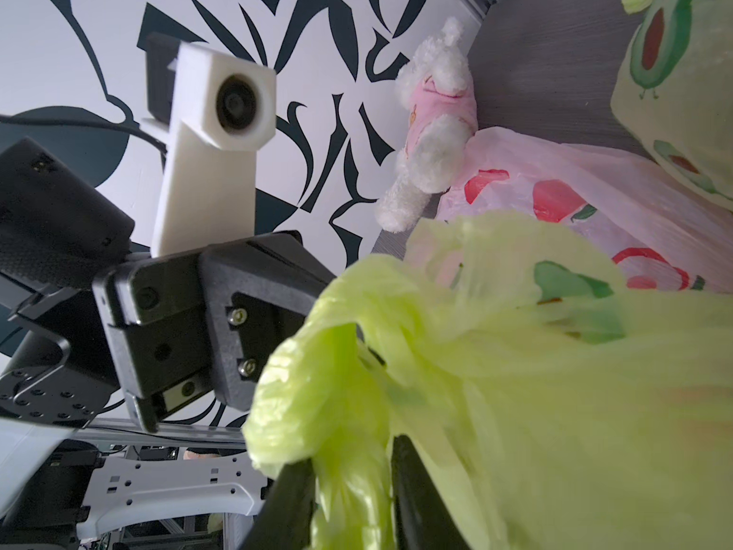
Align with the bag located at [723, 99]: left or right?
right
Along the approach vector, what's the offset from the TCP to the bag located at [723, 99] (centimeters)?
9 cm
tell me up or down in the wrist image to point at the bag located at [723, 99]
up
